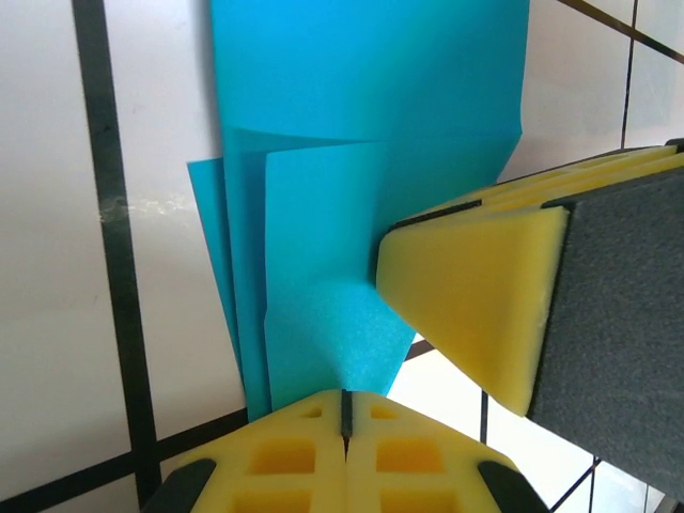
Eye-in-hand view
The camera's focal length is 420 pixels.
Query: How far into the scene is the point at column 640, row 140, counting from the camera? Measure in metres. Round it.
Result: Around 0.19 metres.
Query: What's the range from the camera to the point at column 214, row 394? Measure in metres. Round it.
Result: Around 0.08 metres.
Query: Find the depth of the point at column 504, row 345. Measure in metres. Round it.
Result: Around 0.07 metres.
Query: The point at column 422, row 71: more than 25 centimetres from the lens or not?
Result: Nope.
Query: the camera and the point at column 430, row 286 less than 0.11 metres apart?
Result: Yep.
